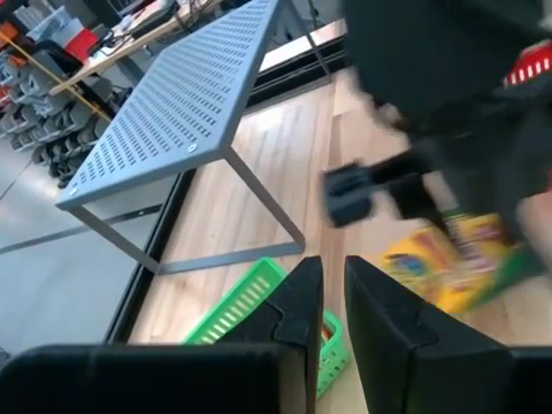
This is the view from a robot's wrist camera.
> Need to know the nearer one: point (382, 250) or point (116, 120). Tell me briefly.
Point (382, 250).
> How far is point (196, 54) from where the picture was taken? Tell me briefly.
Around 49.3 centimetres.
> Distance of point (506, 184) relative to point (382, 250)? Tell me briefly.
Looks like 18.3 centimetres.
> Quick one: depth of point (506, 184)? Tell me briefly.
That's 16.7 centimetres.
